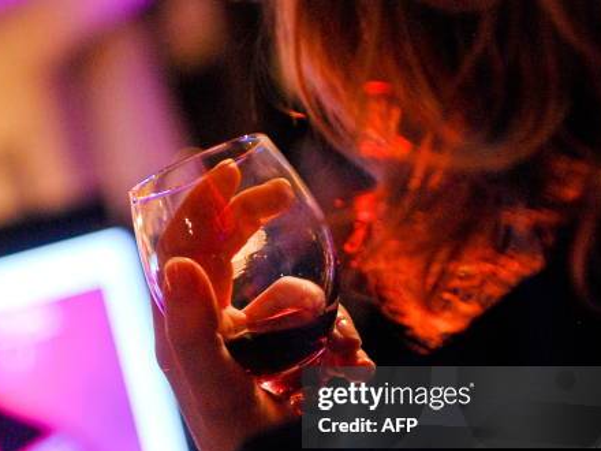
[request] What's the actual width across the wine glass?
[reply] About 7.6 cm
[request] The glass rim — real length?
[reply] About 6.3 cm
